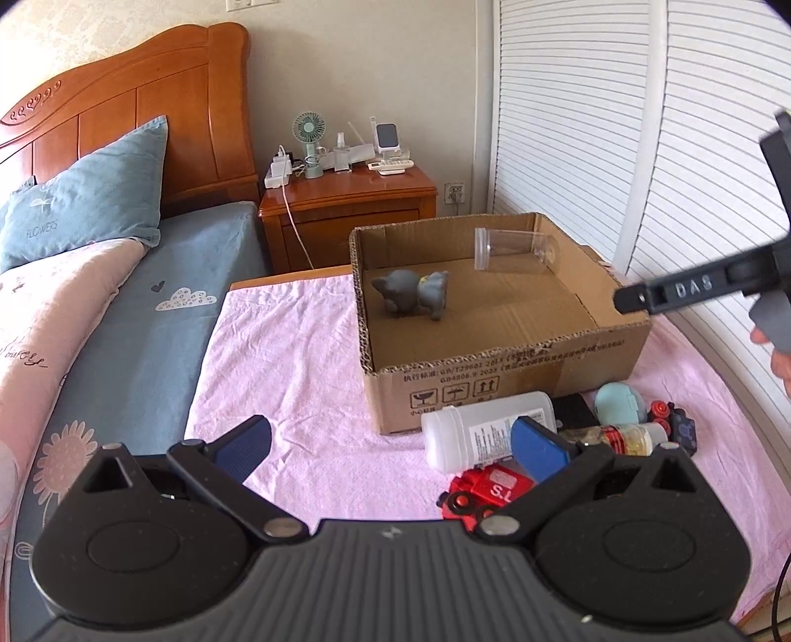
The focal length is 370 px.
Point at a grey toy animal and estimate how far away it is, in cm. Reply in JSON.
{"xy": [405, 291], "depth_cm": 35.7}
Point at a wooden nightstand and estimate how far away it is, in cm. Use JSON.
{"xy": [328, 206], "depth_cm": 89.1}
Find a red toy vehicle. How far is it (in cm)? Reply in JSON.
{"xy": [473, 496], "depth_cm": 21.8}
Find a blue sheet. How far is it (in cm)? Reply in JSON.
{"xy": [130, 384], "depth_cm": 44.7}
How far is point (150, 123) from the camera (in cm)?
79.9
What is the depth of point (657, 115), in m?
0.440
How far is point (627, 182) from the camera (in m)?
0.617
